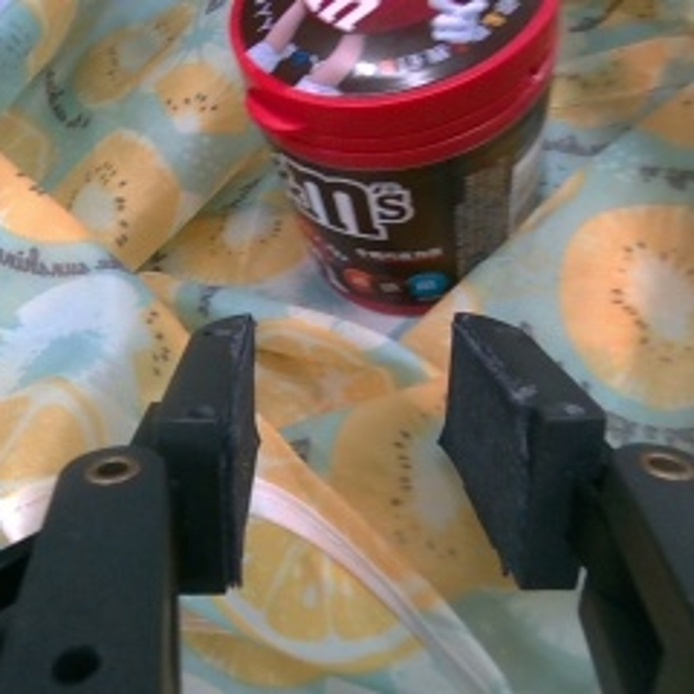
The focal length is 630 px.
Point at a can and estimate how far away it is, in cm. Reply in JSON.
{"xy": [397, 85], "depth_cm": 10.8}
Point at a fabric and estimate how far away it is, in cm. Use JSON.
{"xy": [50, 203], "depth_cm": 14.7}
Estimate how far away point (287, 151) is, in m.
0.127
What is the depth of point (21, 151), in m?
0.174
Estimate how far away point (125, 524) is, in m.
0.060
